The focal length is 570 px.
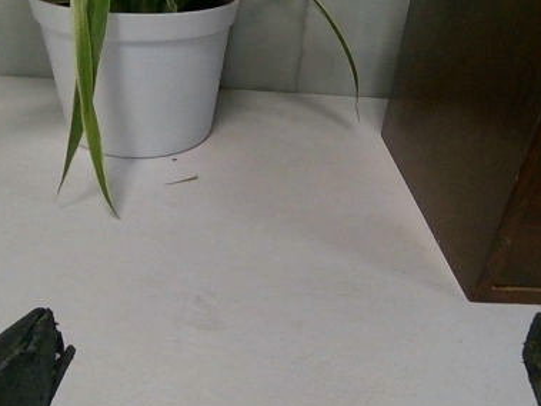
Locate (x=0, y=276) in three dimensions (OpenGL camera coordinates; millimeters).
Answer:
(-177, -48, -361)

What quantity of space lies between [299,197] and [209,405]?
22.2cm

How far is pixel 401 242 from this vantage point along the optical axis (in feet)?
1.412

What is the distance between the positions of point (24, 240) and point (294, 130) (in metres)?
0.293

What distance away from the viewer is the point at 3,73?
64.7cm

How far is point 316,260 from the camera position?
1.323 feet

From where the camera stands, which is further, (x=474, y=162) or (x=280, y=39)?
(x=280, y=39)

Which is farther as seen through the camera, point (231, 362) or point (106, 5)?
point (106, 5)

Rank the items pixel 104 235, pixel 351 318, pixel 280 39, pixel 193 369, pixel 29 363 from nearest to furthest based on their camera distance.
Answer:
1. pixel 29 363
2. pixel 193 369
3. pixel 351 318
4. pixel 104 235
5. pixel 280 39

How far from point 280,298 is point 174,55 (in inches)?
8.46

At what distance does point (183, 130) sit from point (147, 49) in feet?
0.299

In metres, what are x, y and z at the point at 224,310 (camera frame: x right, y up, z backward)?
(-0.029, -0.067, -0.352)

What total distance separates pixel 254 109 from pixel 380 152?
14.9 cm

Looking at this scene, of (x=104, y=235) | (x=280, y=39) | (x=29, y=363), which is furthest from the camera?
(x=280, y=39)

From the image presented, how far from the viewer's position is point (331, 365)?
32.1 centimetres

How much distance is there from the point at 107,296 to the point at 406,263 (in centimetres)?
20.6

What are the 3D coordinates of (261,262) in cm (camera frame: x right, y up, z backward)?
(-0.6, -4.1, -39.7)

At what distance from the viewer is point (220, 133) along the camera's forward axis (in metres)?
0.567

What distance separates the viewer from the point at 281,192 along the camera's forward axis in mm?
480

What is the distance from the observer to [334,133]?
586 millimetres

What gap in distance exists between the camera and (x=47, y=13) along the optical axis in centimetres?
43.6

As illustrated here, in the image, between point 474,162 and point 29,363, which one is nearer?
point 29,363

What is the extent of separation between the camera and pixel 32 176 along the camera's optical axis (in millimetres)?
470
